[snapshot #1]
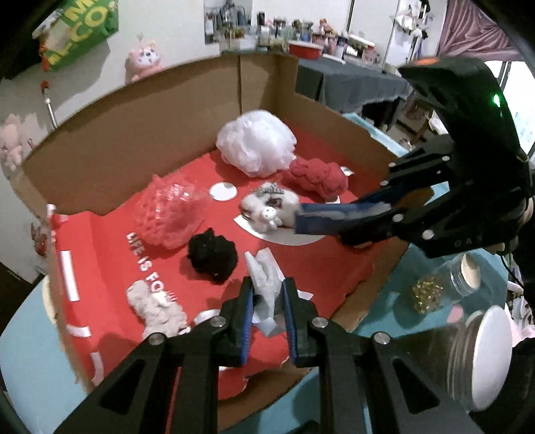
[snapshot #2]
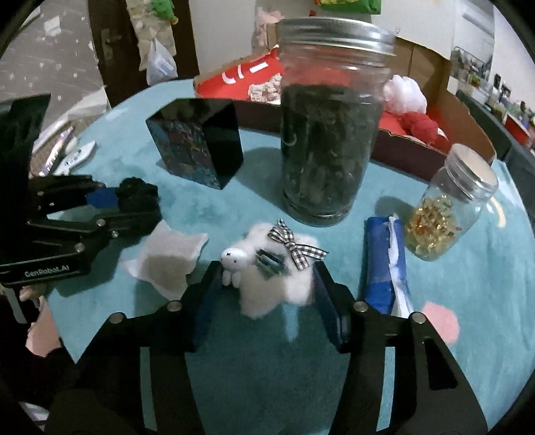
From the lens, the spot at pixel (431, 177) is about 0.159m away.
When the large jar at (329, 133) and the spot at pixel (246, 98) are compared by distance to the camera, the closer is the large jar at (329, 133).
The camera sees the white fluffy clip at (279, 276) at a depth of 0.106m.
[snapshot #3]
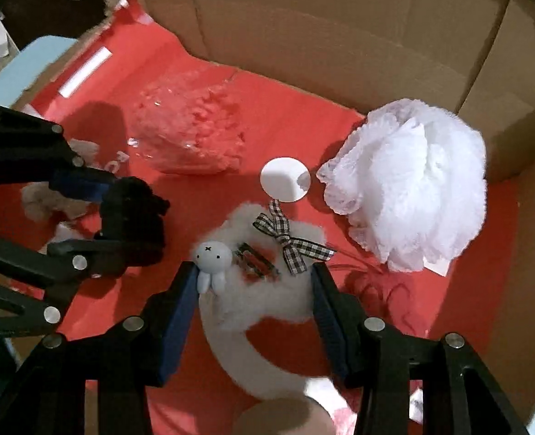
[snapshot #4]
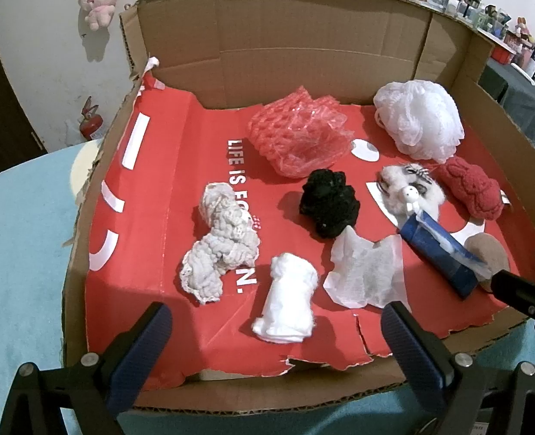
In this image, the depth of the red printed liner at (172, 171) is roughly 0.185m.
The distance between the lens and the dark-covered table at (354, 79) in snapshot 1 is 0.623m.
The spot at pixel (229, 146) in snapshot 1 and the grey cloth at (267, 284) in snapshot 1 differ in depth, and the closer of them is the grey cloth at (267, 284) in snapshot 1.
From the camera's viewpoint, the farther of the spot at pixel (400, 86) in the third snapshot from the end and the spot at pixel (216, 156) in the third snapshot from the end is the spot at pixel (400, 86) in the third snapshot from the end.
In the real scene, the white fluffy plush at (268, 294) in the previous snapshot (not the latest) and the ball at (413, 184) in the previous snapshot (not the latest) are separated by 0.077m, point to point.
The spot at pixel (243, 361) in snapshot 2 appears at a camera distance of 0.089m.
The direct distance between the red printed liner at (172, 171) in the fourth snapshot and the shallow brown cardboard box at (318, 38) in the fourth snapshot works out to 0.179m.
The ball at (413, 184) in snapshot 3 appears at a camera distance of 0.107m.
